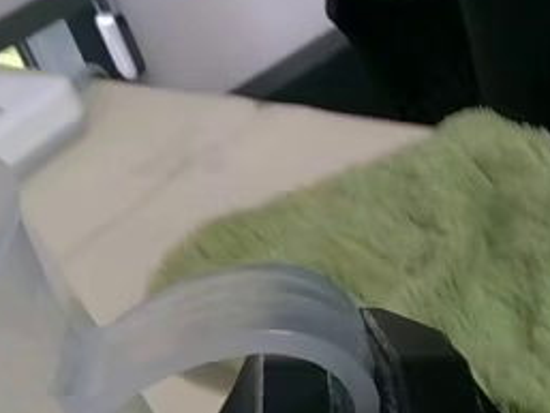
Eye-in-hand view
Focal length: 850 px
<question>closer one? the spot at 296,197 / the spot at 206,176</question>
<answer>spot at 296,197</answer>
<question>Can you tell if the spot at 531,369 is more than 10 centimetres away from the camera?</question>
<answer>Yes.</answer>
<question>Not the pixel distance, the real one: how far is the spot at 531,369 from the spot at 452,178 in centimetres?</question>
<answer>6.2</answer>
